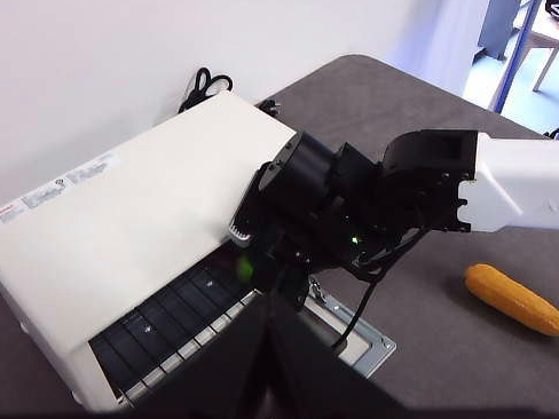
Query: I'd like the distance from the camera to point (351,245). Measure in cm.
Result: 43 cm
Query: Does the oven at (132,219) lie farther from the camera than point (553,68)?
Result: No
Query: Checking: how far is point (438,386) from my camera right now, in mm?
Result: 633 mm
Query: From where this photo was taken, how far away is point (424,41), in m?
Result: 1.44 m
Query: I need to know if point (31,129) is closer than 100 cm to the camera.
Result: Yes
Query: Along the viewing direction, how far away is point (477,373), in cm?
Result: 64 cm
